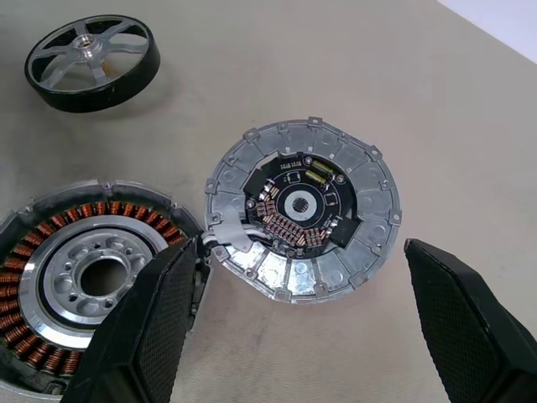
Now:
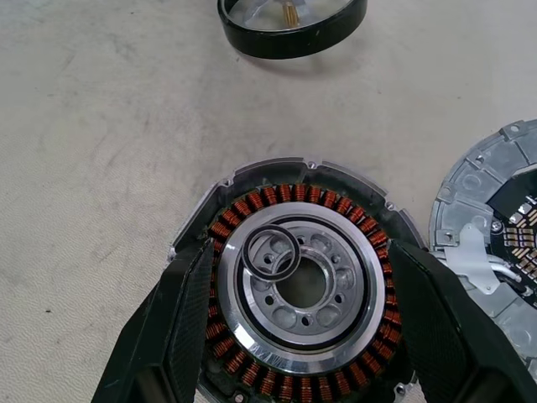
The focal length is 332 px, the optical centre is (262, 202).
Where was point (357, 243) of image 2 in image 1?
[148, 237]
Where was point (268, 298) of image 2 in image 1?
[70, 296]
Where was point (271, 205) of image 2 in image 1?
[73, 222]
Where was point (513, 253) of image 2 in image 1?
[264, 220]
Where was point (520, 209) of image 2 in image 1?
[265, 188]
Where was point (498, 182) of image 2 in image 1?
[246, 173]
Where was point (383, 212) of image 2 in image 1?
[173, 211]
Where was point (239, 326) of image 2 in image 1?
[42, 324]
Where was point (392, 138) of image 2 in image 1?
[196, 158]
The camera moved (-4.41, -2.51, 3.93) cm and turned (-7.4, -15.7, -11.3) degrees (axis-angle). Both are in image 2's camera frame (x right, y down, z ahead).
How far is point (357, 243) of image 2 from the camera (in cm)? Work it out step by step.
Same point in image 1: (148, 237)
Lens distortion: small
Corrected for the turn = (148, 237) rotated by (7.4, 15.7, 11.3) degrees = (243, 180)
Shift in x = 243 - 357 = -114 px
Pixels from centre = 243 - 262 = -19 px
Depth = (focal length * move right - pixels from centre * move ahead) / shift = (332 * (-4.41) - (-19) * 3.93) / (-114) = (-1464.12 - (-74.67)) / (-114) = -1389.45 / (-114) = 12.2 cm
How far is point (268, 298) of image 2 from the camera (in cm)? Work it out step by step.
Same point in image 1: (70, 296)
Lens distortion: small
Corrected for the turn = (70, 296) rotated by (7.4, 15.7, 11.3) degrees = (171, 218)
Shift in x = 171 - 268 = -97 px
Pixels from centre = 171 - 262 = -91 px
Depth = (focal length * move right - pixels from centre * move ahead) / shift = (332 * (-4.41) - (-91) * 3.93) / (-97) = (-1464.12 - (-357.63)) / (-97) = -1106.49 / (-97) = 11.4 cm
